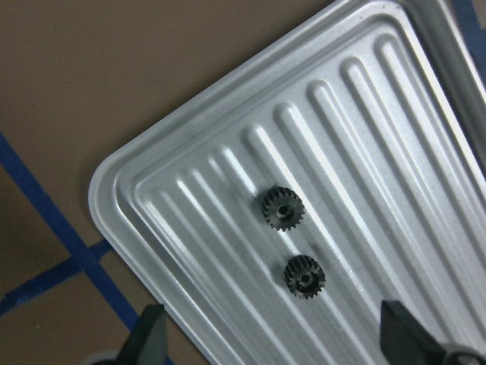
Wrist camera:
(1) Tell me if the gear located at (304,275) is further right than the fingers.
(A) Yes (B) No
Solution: (A)
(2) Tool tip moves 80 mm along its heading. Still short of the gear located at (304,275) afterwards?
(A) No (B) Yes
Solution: (A)
